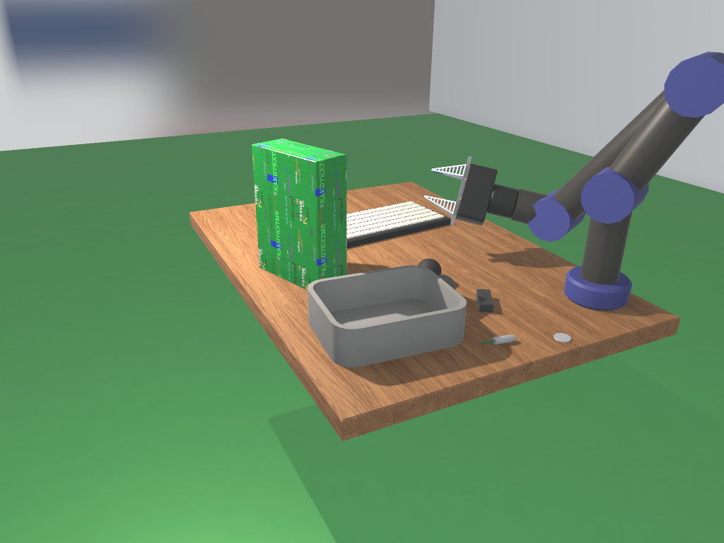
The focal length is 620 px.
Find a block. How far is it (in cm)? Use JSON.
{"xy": [484, 300], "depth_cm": 90.4}
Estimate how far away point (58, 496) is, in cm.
147.7
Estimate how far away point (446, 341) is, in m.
0.805
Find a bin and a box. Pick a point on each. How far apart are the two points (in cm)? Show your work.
Bin: pixel (382, 305), depth: about 91.2 cm
Box: pixel (300, 211), depth: about 91.3 cm
Gap in the image plane: about 18.5 cm
Depth gap = 91.3 - 91.2 = 0.1 cm
Distance = sqrt(gap in the image plane^2 + depth gap^2) = sqrt(18.5^2 + 0.1^2) = 18.5 cm
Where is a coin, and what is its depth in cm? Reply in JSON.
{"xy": [562, 337], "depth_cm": 83.3}
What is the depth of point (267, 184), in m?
0.951
